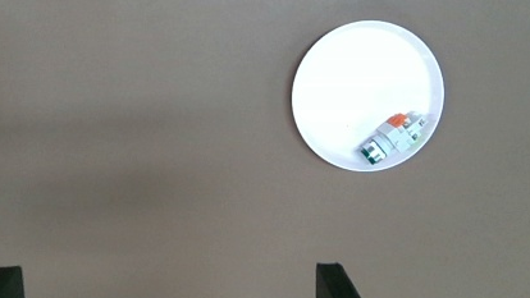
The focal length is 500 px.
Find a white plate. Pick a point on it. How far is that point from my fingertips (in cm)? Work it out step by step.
Where the fingertips would meet: at (170, 274), depth ≈ 16.4 cm
White plate: at (369, 72), depth ≈ 60.7 cm
Ahead = object depth − fingertip depth = 60.7 − 16.4 = 44.3 cm
Right of the fingertips ≈ 21.5 cm
Down from the fingertips ≈ -8.6 cm
Distance = √(ahead² + right² + down²) = √(44.3² + 21.5² + (-8.6)²) = 50.0 cm
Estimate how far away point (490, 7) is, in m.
0.60
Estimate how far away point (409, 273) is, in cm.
64.2
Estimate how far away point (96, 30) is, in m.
0.61
